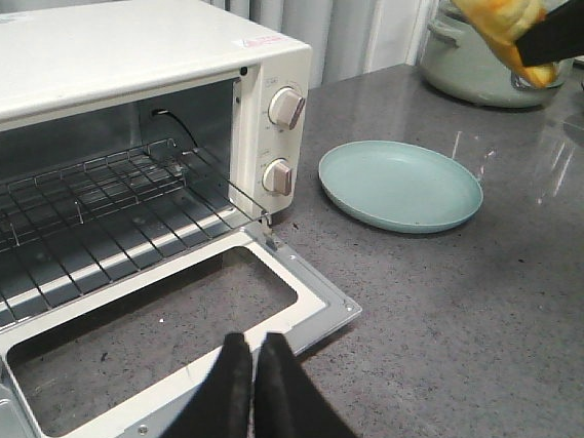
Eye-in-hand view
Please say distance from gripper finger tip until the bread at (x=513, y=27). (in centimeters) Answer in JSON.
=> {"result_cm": 33.9}
